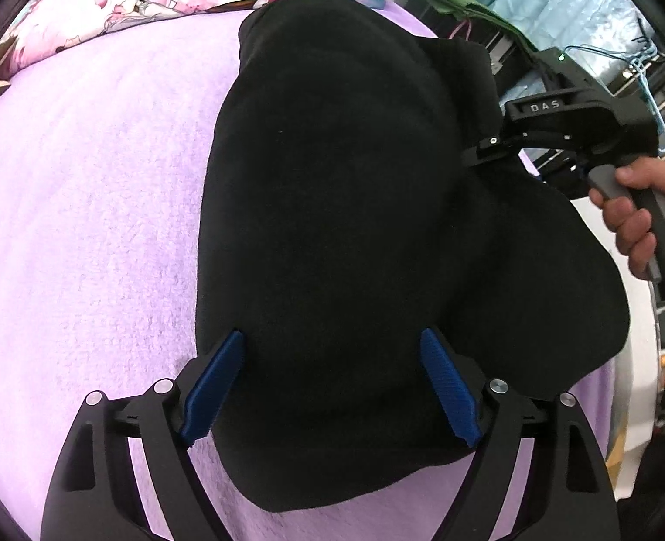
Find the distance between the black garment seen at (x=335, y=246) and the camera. ~11.8 cm.
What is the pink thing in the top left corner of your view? Fabric with a cartoon print
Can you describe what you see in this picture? A piece of black cloth lies on a fuzzy light purple surface, with my two blue-padded gripper fingers at the bottom and a hand holding another black gripper device at the right.
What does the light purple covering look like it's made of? Soft, fuzzy fleece fabric
